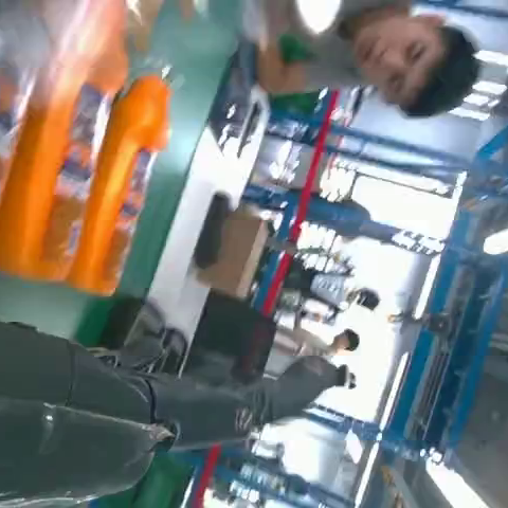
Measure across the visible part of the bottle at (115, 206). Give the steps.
Real span ≈ 26.6 cm
Edge pixels: (91, 291), (153, 76)
Span in pixels = √((153 − 91)² + (291 − 76)²) = 224 px
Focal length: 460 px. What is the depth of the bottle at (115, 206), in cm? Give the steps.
Distance from the camera = focal length × real span / span in pixels = 460 × 26.6 / 224 = 54.6 cm
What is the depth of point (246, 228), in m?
1.170
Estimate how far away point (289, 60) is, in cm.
111.4
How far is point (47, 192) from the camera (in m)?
0.391
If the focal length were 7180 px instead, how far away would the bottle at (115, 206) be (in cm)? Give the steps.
Distance from the camera = focal length × real span / span in pixels = 7180 × 26.6 / 224 = 852.6 cm
